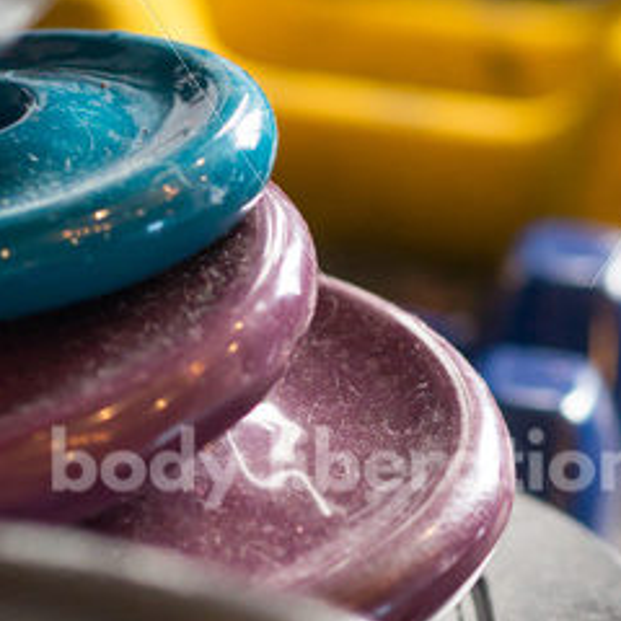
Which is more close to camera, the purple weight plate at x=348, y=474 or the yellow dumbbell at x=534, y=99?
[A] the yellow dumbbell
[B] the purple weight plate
B
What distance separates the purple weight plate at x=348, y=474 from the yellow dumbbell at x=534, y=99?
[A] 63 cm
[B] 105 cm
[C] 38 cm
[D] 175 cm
C
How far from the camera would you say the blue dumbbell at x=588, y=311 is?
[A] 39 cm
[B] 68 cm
B
